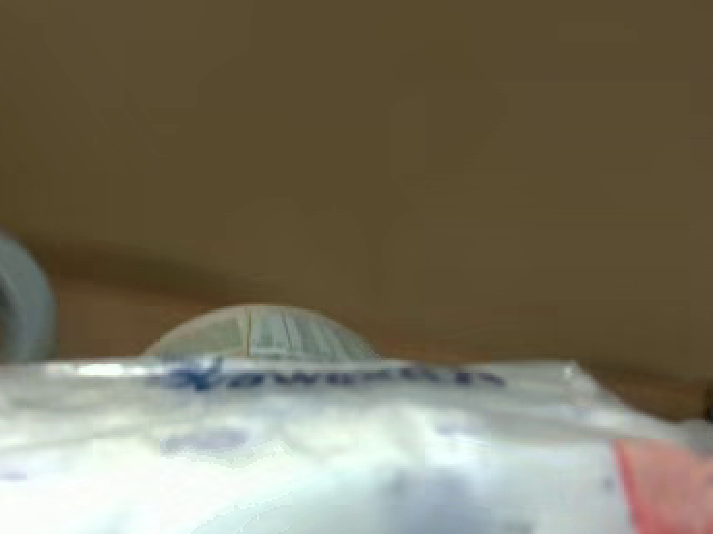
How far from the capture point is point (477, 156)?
20.34 inches

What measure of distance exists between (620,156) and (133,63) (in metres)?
0.359

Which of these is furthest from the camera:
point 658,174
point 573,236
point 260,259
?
point 260,259

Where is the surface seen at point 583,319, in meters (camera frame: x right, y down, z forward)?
(0.206, 0.049, 0.638)

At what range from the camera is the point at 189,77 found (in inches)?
19.10

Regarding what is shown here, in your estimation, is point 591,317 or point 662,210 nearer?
point 662,210

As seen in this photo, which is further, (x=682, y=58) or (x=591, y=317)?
(x=591, y=317)

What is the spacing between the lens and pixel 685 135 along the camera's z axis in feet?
1.606

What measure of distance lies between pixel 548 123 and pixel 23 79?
390 millimetres

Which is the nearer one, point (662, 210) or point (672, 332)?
point (662, 210)

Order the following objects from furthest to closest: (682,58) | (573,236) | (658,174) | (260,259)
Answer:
(260,259)
(573,236)
(658,174)
(682,58)

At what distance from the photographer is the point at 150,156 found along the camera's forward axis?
1.771 feet

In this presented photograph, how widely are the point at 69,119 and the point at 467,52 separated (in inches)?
12.11

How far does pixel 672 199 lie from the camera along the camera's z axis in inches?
20.84

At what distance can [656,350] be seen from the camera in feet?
2.167

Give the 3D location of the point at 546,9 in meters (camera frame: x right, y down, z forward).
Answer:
(0.116, -0.160, 0.433)

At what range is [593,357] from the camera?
67.5 cm

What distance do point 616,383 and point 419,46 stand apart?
419 millimetres

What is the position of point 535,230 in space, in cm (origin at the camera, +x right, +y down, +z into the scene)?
(14.4, -2.9, 56.5)

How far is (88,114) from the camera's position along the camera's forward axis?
1.684 feet

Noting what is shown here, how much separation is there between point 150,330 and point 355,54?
347 mm

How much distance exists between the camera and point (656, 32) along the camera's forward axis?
1.438 feet

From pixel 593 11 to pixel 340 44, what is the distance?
0.159 meters
